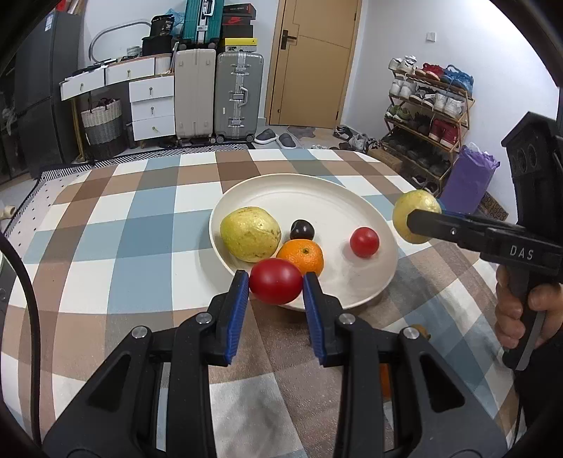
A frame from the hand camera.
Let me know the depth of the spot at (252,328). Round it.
15 cm
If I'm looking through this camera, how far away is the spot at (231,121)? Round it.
151 cm
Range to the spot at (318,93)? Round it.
204 cm
